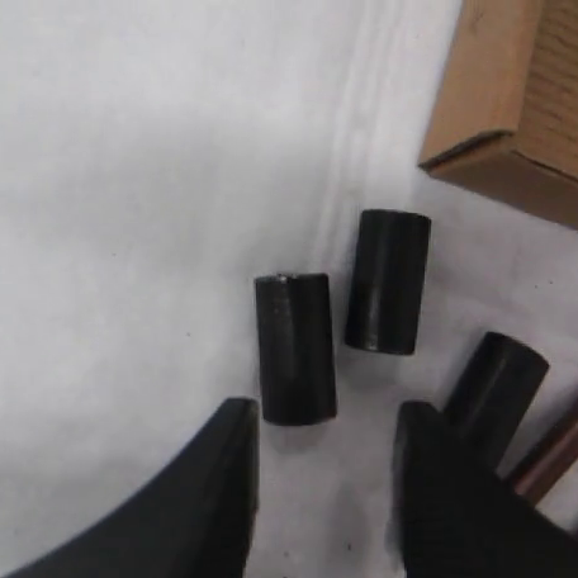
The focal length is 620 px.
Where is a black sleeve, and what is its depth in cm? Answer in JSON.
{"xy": [297, 346], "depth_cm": 14.1}
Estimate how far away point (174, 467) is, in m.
0.089
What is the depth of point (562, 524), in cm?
7.7
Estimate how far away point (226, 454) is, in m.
0.101
